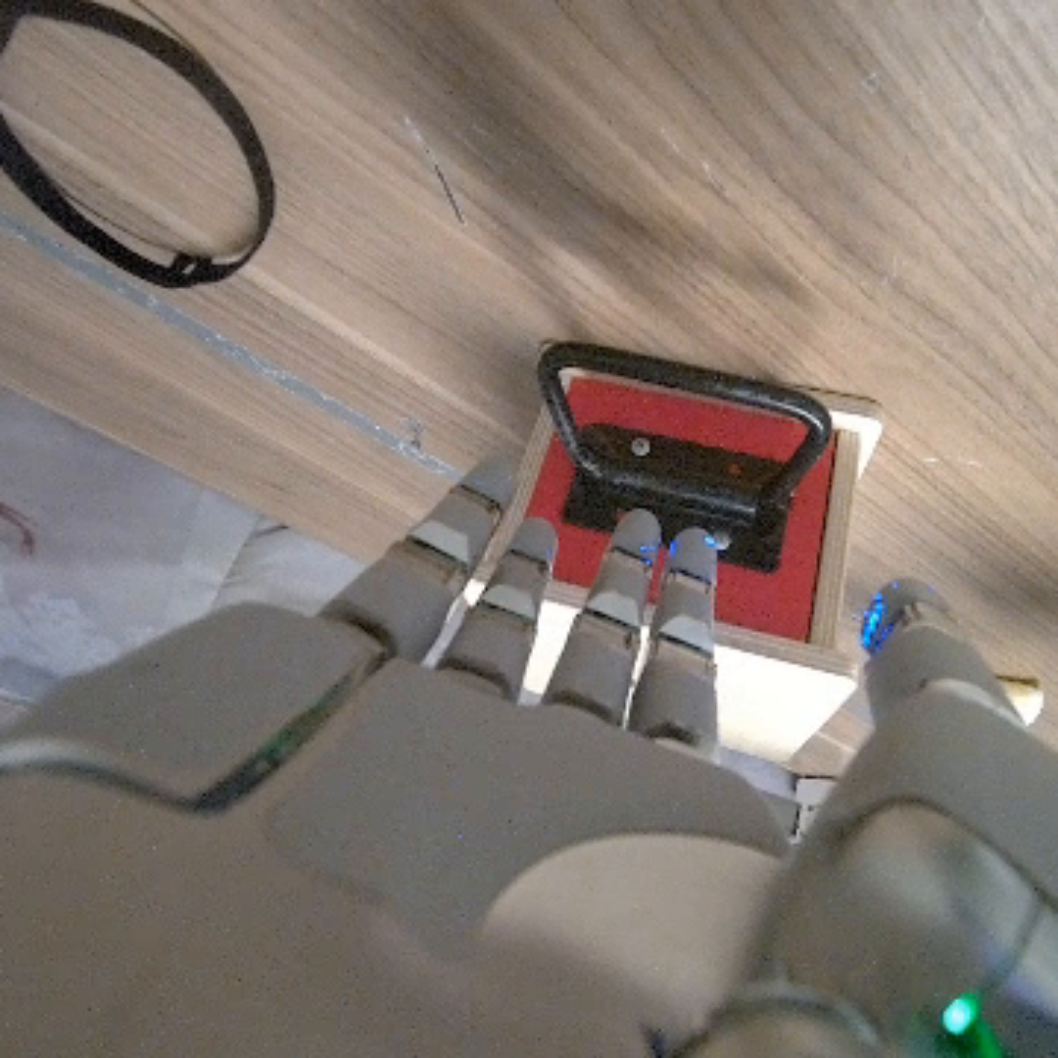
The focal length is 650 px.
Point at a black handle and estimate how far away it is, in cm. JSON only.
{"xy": [759, 395], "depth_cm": 21.0}
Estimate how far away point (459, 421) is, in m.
0.36
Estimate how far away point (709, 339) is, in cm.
25.9
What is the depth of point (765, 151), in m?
0.19
